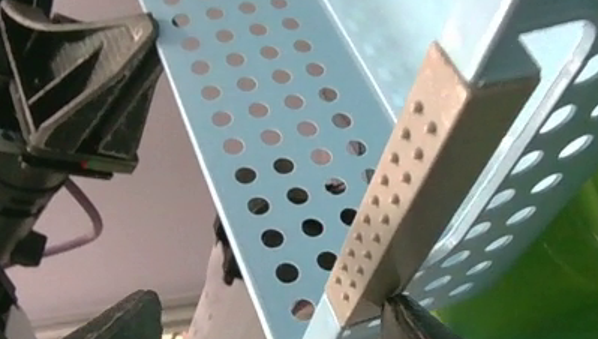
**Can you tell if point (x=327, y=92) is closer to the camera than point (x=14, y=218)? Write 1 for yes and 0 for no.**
1

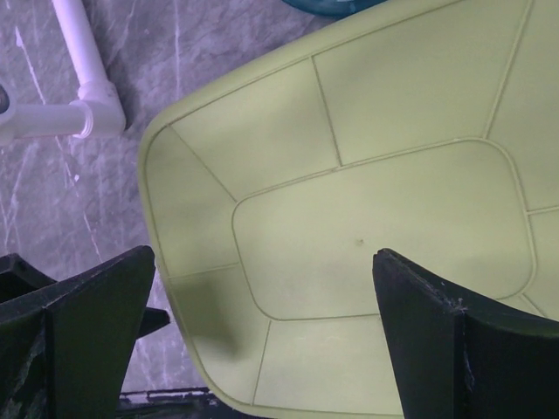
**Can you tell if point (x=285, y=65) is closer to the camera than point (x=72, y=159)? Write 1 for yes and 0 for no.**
1

